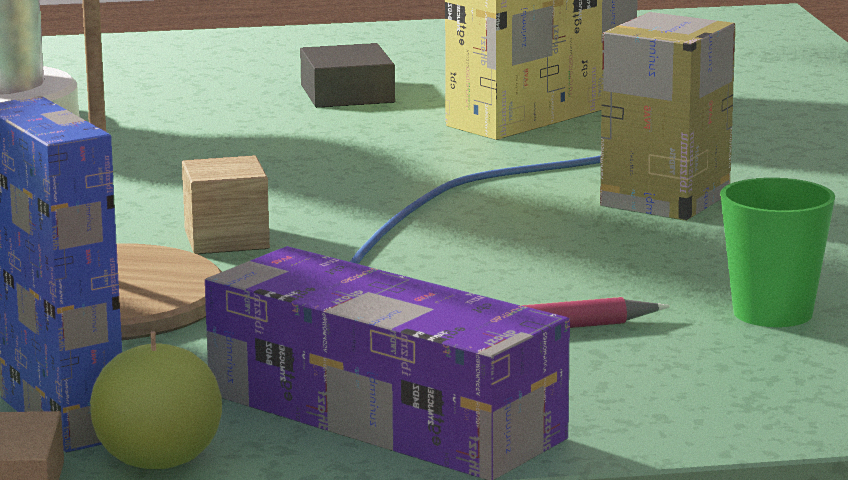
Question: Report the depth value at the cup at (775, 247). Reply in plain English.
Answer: 1.48 metres, roughly.

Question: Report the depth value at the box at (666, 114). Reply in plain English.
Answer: 1.69 metres, roughly.

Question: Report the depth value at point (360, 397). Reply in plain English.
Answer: 1.33 metres, roughly.

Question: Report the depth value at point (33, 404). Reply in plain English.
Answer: 1.36 metres, roughly.

